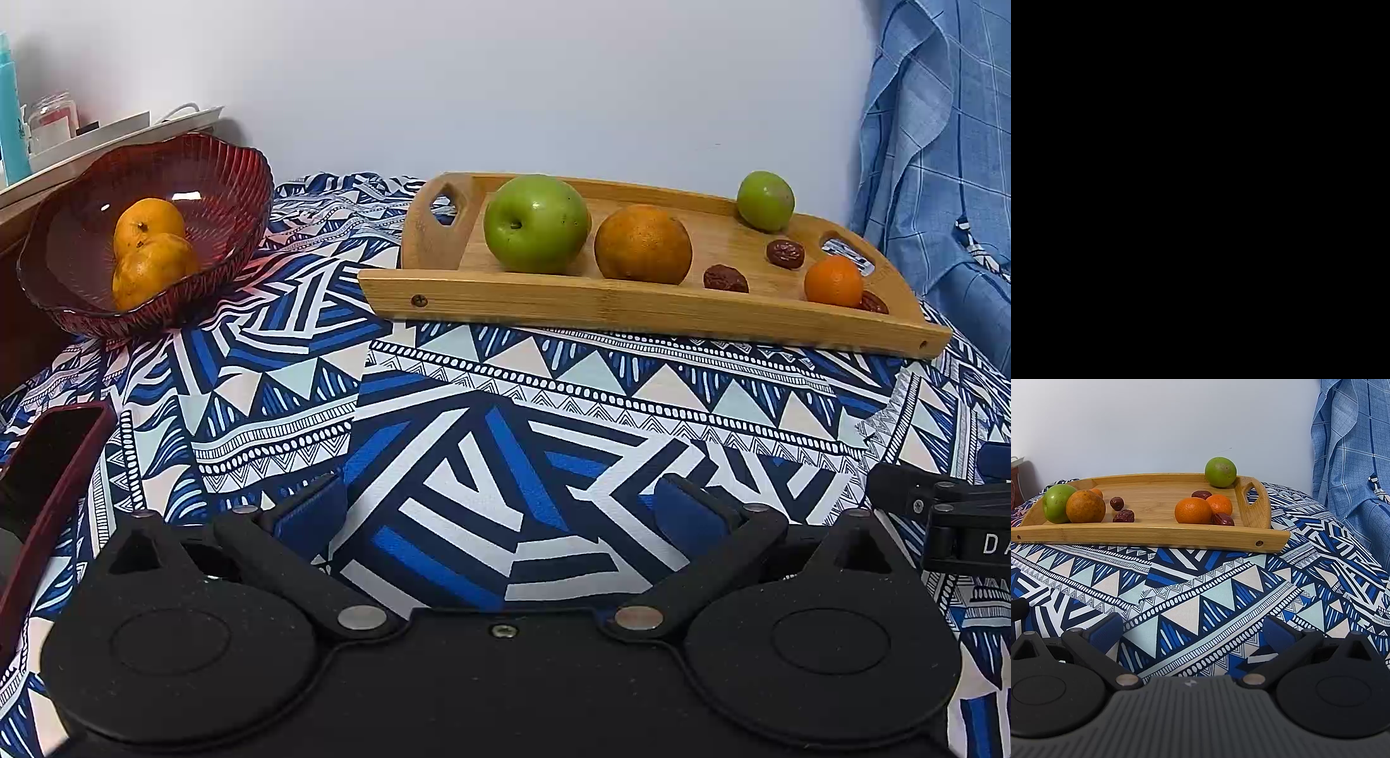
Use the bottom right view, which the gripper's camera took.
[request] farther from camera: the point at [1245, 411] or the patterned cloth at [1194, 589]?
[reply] The point at [1245, 411] is the farther one.
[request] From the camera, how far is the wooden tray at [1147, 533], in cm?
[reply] Around 21.5 cm.
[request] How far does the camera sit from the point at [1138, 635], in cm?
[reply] Estimated at 14.6 cm.
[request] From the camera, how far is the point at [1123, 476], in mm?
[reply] It's about 414 mm away.
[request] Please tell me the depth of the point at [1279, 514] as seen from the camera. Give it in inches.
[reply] That's 12.9 in.
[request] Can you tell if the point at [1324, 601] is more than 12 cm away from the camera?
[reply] yes
